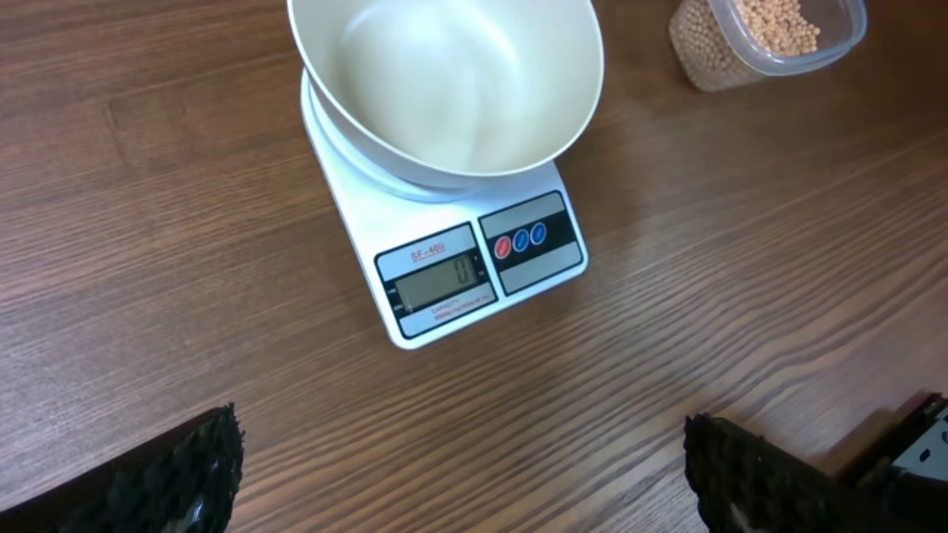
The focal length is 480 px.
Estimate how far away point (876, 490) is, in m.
0.380
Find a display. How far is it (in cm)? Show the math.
Position in the image: (422, 287)
Edges: (402, 297), (471, 267)
Span in pixels = √((471 − 402)² + (297 − 267)²) = 75 px
Real span ≈ 4.8 cm
Distance from the camera = focal length × real span ÷ span in pixels = 480 × 4.8 ÷ 75 = 30.7 cm
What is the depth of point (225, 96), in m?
0.298
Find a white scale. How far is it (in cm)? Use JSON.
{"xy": [462, 252], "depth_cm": 30.8}
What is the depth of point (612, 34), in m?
0.411
